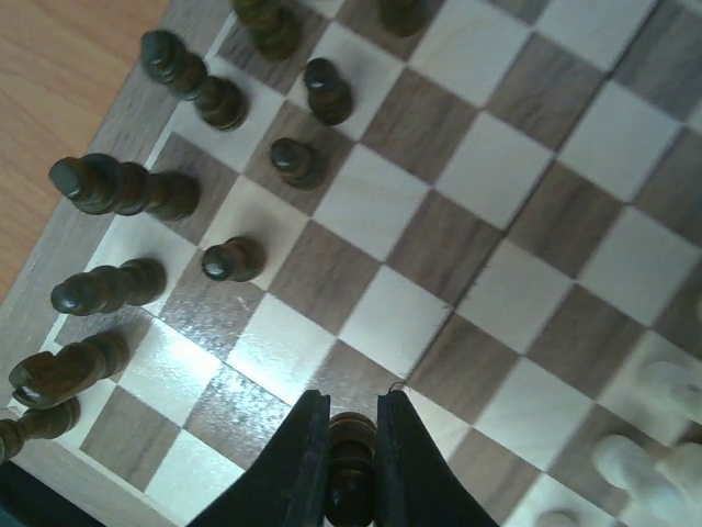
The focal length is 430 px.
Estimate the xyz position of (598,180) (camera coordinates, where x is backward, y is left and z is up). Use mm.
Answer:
(-142, -82, 27)

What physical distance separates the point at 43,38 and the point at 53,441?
0.166 meters

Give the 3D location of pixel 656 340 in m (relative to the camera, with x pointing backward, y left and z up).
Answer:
(-0.144, -0.103, -0.026)

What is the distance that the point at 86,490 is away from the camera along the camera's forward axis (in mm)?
166

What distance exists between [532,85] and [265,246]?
0.347 ft

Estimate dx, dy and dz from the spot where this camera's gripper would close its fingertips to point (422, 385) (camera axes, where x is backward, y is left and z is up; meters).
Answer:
(-0.056, -0.024, -0.009)

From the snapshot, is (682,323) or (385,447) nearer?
(385,447)

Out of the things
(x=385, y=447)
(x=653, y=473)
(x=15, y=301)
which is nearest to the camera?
(x=385, y=447)

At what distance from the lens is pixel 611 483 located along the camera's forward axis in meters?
0.143

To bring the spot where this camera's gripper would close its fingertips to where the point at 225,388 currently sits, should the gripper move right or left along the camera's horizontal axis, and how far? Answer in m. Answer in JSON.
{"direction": "left", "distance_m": 0.047}

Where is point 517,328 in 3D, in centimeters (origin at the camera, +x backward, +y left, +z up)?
(-14.7, -5.7, -2.3)

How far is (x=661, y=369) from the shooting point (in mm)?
142

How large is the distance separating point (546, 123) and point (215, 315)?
133 millimetres

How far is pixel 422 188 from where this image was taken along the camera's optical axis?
0.147 m

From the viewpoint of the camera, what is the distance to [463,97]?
0.144 meters

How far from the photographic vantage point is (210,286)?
15.6 cm

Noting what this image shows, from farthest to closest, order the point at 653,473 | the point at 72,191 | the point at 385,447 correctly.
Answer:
1. the point at 653,473
2. the point at 72,191
3. the point at 385,447

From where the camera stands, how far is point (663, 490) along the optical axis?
12.9cm

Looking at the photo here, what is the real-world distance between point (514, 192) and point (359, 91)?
2.48 inches

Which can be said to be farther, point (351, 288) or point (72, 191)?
point (351, 288)

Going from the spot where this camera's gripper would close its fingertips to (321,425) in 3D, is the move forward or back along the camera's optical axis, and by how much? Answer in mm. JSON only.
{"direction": "back", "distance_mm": 23}

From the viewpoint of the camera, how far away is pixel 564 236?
14.4 cm

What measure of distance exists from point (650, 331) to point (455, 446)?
7.7cm

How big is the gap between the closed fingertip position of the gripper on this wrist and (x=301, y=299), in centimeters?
6.4

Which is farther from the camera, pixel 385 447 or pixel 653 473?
pixel 653 473

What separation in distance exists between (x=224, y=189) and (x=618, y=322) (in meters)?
0.144

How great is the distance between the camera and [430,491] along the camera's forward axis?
0.054 m
